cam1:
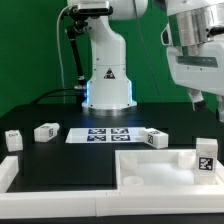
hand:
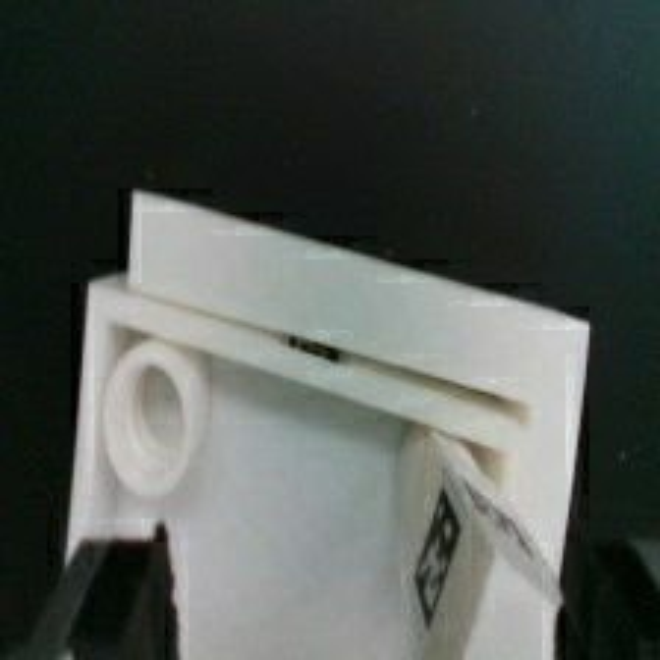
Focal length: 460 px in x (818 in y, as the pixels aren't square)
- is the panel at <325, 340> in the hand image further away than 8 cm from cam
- yes
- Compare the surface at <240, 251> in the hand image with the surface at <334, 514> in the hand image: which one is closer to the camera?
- the surface at <240, 251> in the hand image
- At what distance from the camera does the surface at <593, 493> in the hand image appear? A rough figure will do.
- 21 cm
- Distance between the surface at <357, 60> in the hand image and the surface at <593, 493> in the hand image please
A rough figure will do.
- 15 cm
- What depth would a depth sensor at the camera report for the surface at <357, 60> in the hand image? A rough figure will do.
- 19 cm
